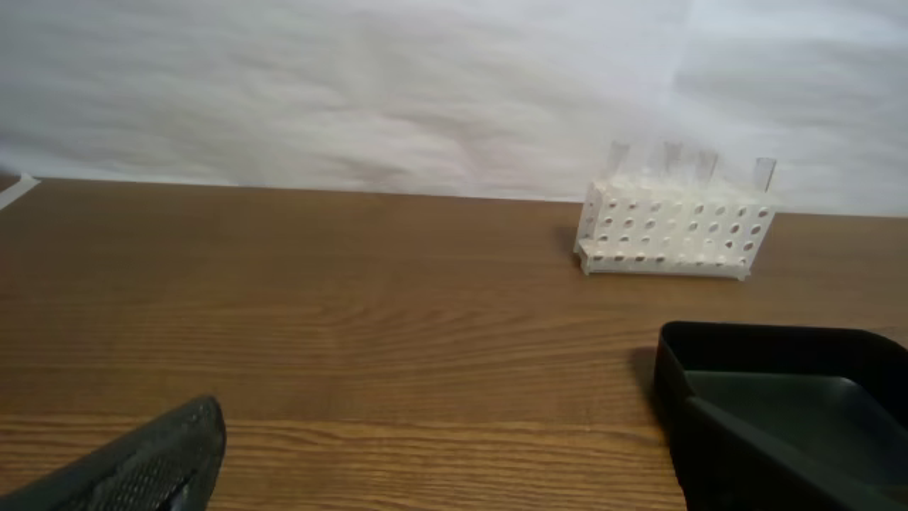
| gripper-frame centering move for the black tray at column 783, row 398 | right: 24.2 cm; down: 17.2 cm |
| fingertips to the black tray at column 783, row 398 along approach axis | 20.3 cm |
